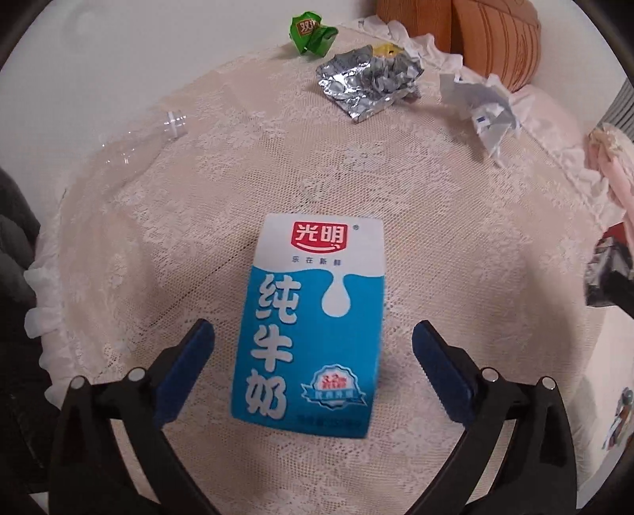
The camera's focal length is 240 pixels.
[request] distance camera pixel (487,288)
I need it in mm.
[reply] Roughly 138 mm from the viewpoint.
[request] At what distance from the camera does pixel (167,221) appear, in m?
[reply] The depth is 0.18 m.
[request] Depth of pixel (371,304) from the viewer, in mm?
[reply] Around 102 mm.
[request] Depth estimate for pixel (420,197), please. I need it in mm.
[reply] It's roughly 165 mm from the lens.
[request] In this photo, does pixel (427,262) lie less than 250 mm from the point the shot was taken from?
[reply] yes
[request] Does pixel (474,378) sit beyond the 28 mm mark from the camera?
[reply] yes
